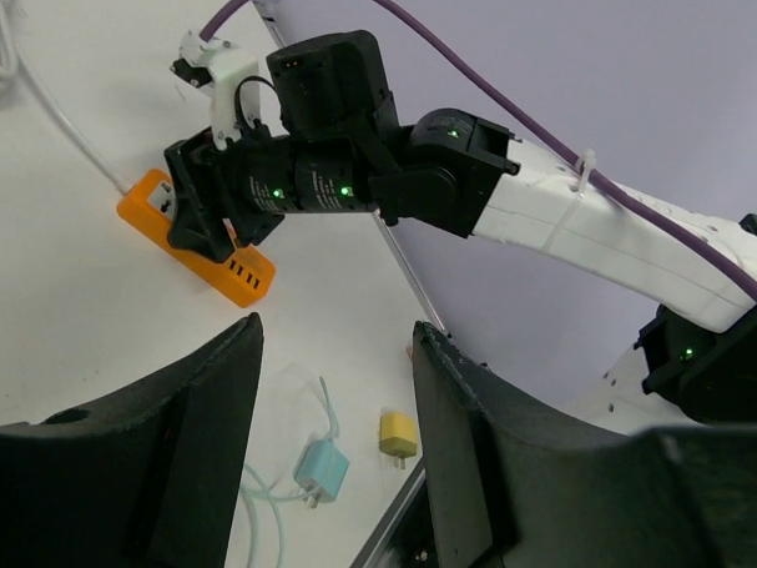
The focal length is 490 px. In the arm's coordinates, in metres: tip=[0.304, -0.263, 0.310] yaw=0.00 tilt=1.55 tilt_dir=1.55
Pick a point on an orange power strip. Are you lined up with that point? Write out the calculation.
Orange power strip: pixel (242, 277)
Spot straight below the gripper: (26, 491)
Error right in the image ~ 0.104 m
Error up in the image ~ 0.209 m
Image right, in the arm's axes = (cos(yaw), sin(yaw)) = (cos(0.00), sin(0.00)) = (1.000, 0.000)
Image up, in the arm's axes = (-sin(yaw), cos(yaw)) = (0.000, 1.000)
Move = error right * image right + error up * image up = 0.104 * (1.000, 0.000) + 0.209 * (0.000, 1.000) = (0.104, 0.209) m
Goal = tip + move = (0.304, -0.263) + (0.104, 0.209) = (0.408, -0.054) m
Length of the move = sqrt(0.104**2 + 0.209**2) = 0.233 m
Lined up (within 0.02 m)? 0.233 >= 0.02, so no
